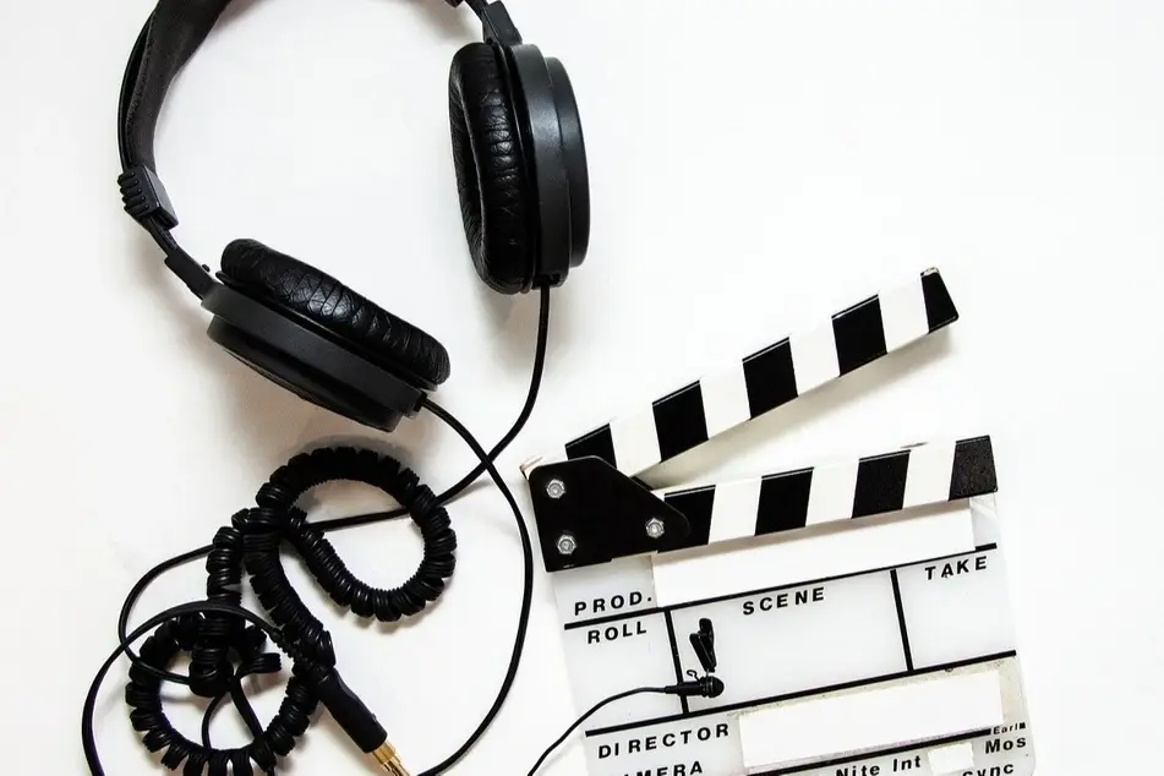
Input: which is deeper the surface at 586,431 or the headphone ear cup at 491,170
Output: It's the surface at 586,431.
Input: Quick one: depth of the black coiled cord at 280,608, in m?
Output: That's 0.501 m.
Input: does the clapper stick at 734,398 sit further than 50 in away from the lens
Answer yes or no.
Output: no
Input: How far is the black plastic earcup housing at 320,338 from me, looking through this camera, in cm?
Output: The depth is 44.2 cm.
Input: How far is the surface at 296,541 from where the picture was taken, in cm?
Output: Roughly 50.6 cm.
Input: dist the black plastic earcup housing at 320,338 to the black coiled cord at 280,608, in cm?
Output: I'd say 12.5 cm.
